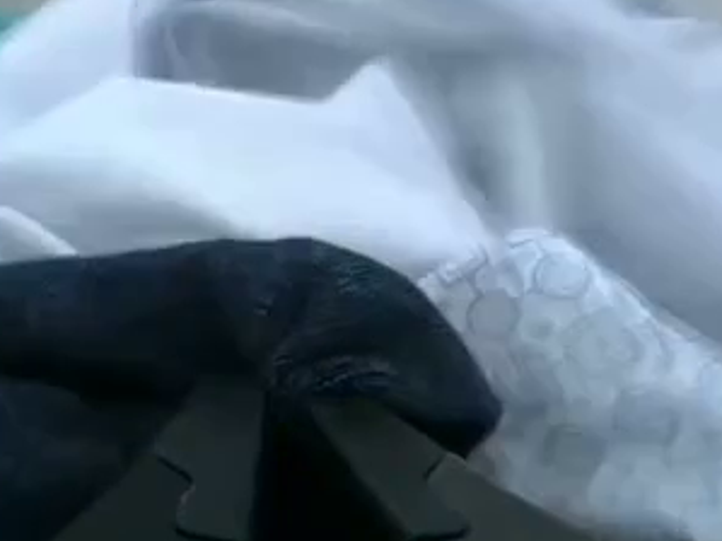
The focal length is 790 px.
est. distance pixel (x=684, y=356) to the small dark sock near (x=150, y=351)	6.9 cm
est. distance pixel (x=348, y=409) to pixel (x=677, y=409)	4.4 cm
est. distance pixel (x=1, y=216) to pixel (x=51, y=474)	3.6 cm
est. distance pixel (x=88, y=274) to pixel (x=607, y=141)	10.9 cm
